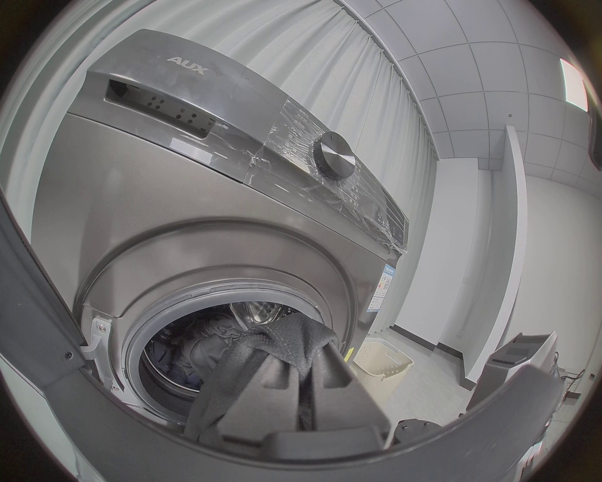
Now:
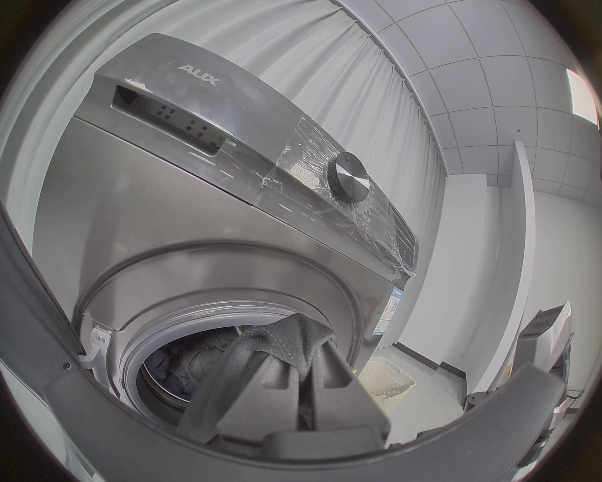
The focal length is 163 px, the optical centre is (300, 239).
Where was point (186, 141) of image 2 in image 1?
[178, 127]
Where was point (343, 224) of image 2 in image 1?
[331, 200]
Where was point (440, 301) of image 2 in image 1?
[434, 283]
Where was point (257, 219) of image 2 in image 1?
[248, 196]
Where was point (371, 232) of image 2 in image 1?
[359, 208]
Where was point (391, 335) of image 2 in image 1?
[388, 318]
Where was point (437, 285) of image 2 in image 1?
[430, 267]
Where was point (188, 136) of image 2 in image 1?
[179, 123]
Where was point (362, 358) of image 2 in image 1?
[359, 337]
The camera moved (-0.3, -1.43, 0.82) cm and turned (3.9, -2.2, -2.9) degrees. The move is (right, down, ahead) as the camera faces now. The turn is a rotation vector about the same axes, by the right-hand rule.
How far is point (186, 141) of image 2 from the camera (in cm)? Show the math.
Match in image 1: (178, 127)
Lens distortion: too large to triangulate
Estimated depth ≈ 10.2 cm
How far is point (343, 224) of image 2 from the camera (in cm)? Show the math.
Match in image 1: (331, 200)
Lens distortion: small
Corrected for the turn = (331, 200) rotated by (-3.9, 2.2, 2.9) degrees = (339, 213)
Disparity in y = 213 - 224 = -11 px
Pixels from centre = 213 - 239 = -26 px
Depth = (focal length · move down - pixels from centre · move ahead) / disparity = (163 · (-1.43) - (-26) · 0.82) / (-11) = (-233.09 - (-21.32)) / (-11) = -211.77 / (-11) = 19.3 cm
